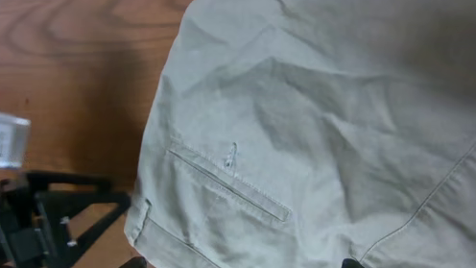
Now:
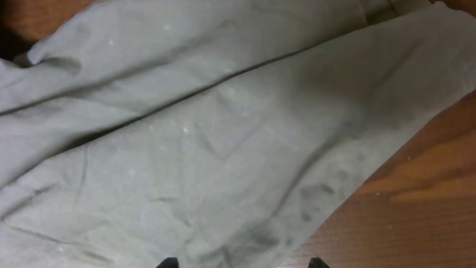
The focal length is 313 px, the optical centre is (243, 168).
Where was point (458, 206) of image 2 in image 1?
out of view
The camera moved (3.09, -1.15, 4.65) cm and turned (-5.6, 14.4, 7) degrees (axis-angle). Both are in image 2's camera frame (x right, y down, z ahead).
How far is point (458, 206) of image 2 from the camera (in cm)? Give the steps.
Same point in image 1: out of view, so can't triangulate
Estimated depth ≈ 20.2 cm
